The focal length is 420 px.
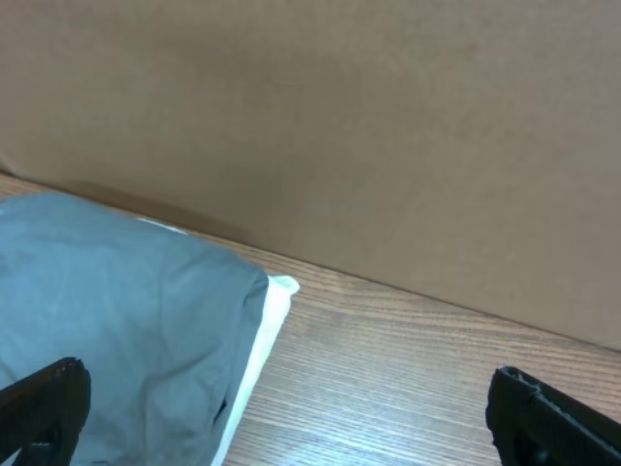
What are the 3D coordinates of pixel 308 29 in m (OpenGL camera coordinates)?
(-0.001, 0.105, -0.217)

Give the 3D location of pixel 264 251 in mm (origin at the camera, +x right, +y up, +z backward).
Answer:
(-51, -20, -457)

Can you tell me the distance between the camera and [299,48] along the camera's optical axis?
8.97 inches

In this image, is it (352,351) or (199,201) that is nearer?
(199,201)

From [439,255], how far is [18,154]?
0.41 m

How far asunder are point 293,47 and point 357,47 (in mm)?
35

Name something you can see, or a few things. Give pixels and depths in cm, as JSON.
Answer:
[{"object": "brown cardboard wall", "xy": [395, 143], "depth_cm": 27.5}, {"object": "shorts", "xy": [70, 304], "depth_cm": 29.6}]

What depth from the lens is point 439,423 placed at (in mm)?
406

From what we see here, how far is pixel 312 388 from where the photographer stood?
1.309ft

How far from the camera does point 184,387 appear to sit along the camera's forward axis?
277 millimetres

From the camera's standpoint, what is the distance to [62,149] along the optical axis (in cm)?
36.9

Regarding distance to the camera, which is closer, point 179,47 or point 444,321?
point 179,47

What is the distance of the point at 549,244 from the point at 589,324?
0.553 feet

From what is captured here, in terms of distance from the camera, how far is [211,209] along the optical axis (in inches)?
15.86

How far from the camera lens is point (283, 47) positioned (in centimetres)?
23.0

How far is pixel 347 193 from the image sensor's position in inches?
13.08

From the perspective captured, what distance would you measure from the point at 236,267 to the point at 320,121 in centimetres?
12.8

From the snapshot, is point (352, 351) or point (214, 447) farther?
point (352, 351)
